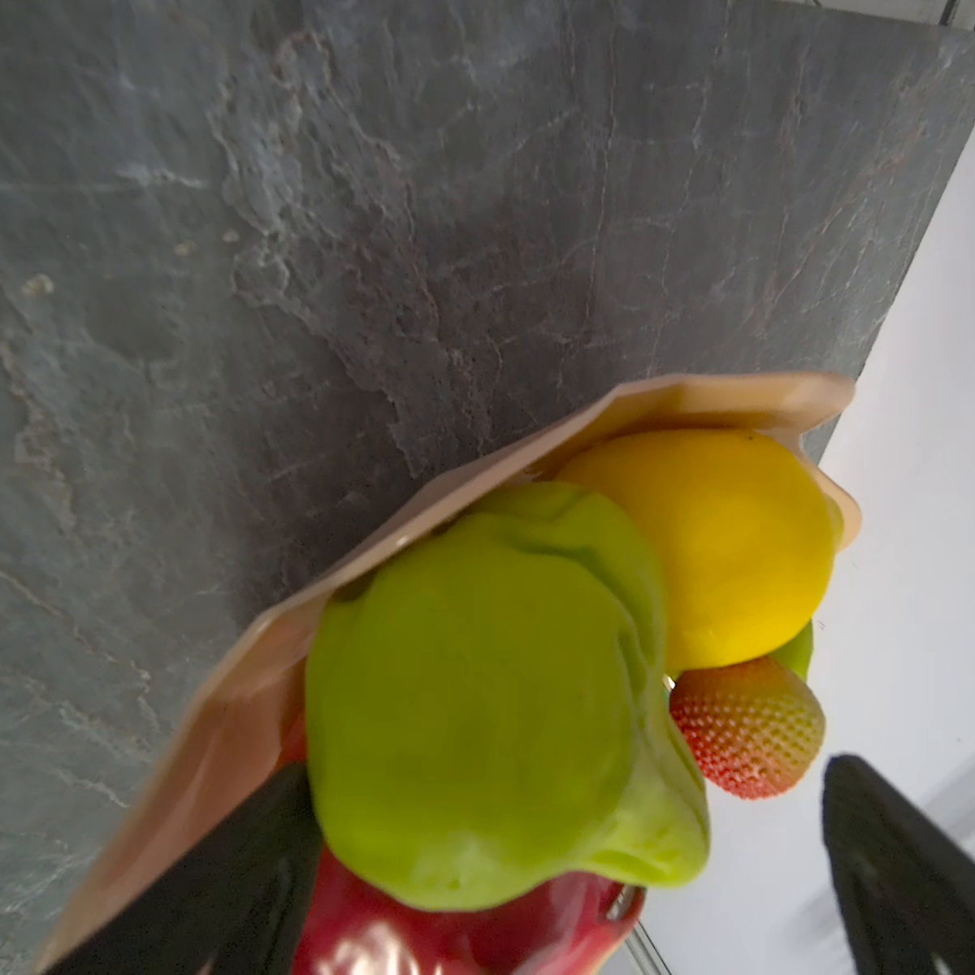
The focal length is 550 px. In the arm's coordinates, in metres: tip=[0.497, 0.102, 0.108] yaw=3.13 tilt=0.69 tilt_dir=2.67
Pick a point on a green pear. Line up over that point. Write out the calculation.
Green pear: pixel (483, 719)
Going straight down, the gripper lands at: (349, 479)
Offset right in the picture ≈ -0.008 m (as if seen from straight overhead; perspective puts the point's pixel right of the landing spot)
Offset up in the picture ≈ 0.025 m (as if seen from straight overhead; perspective puts the point's pixel below the landing spot)
Picture right, in the arm's axes = (cos(yaw), sin(yaw)) = (cos(3.13), sin(3.13)) = (-1.000, 0.012)
Picture up, in the arm's axes = (-sin(yaw), cos(yaw)) = (-0.012, -1.000)
Move = offset right * picture right + offset up * picture up = -0.008 * (-1.000, 0.012) + 0.025 * (-0.012, -1.000) = (0.008, -0.025) m
Target = tip + move = (0.497, 0.102) + (0.008, -0.025) = (0.505, 0.077) m
Distance to move = sqrt(0.008^2 + (-0.025)^2) = 0.026 m
Lined up already (within 0.02 m)? 0.026 >= 0.02, so no
